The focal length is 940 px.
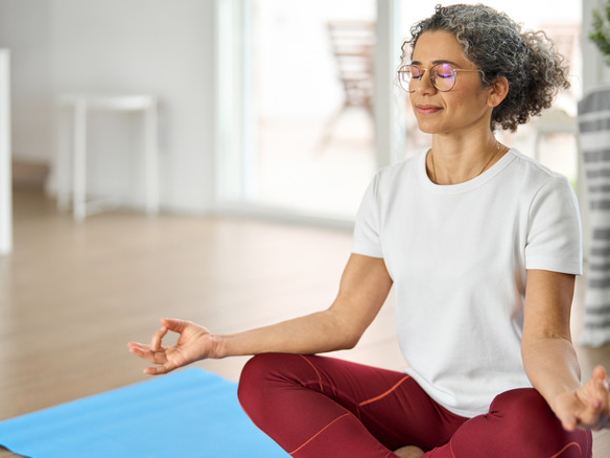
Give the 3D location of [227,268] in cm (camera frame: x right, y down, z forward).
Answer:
(-30, 15, 368)

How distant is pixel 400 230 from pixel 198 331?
35 centimetres

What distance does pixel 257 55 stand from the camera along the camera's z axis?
484 cm

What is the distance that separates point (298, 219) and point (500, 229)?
3.33 m

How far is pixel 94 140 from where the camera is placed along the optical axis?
543 centimetres

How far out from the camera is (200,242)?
4.24 meters

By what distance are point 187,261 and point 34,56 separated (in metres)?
2.67

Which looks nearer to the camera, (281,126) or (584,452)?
(584,452)

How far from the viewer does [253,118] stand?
490 cm

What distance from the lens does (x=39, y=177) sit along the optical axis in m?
6.22

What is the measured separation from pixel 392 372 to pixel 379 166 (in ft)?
9.11

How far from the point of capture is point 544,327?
4.17ft

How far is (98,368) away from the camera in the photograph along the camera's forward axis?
2.38 m

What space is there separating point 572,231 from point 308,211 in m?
3.37

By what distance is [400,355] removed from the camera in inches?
98.8

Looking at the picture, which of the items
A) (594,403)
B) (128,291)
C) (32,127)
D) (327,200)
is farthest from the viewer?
(32,127)

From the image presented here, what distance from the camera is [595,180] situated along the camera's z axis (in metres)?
2.61

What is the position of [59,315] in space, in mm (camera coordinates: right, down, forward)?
(-767, 269, 2924)

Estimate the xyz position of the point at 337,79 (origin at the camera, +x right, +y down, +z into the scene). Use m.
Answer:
(0.16, -0.71, 4.51)

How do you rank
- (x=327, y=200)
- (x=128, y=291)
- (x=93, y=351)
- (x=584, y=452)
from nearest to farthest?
1. (x=584, y=452)
2. (x=93, y=351)
3. (x=128, y=291)
4. (x=327, y=200)

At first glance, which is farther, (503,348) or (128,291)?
(128,291)

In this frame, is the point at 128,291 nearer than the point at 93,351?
No

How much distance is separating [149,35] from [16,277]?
2027 millimetres
